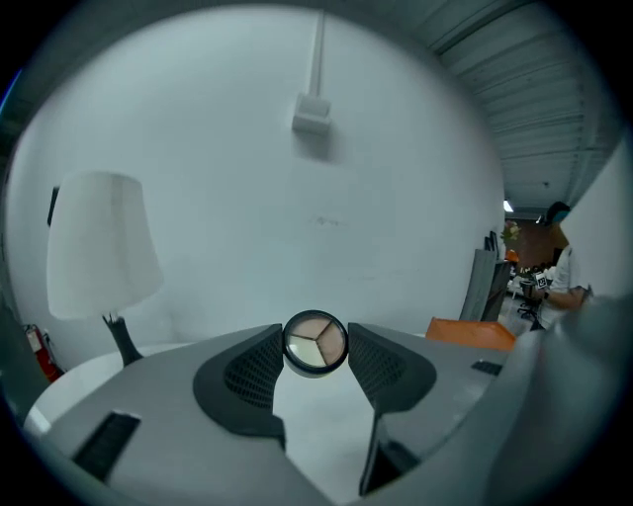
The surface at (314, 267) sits 37.0 cm from the camera.
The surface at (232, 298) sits 32.5 cm from the camera.
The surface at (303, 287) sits 36.9 cm from the camera.
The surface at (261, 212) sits 31.7 cm from the camera.
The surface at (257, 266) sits 33.2 cm from the camera.
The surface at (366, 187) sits 37.6 cm from the camera.
